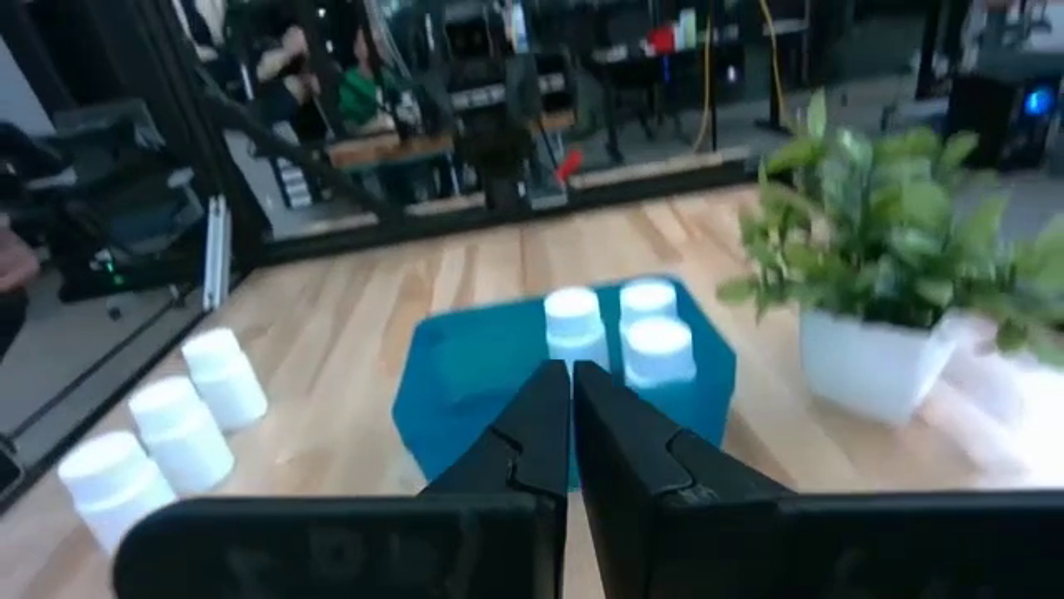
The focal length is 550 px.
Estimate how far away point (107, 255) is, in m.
0.78
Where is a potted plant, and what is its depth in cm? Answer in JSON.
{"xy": [866, 252], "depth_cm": 27.8}
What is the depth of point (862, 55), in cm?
454.9
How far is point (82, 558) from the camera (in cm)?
32.4
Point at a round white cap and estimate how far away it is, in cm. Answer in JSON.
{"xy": [571, 305], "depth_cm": 36.4}
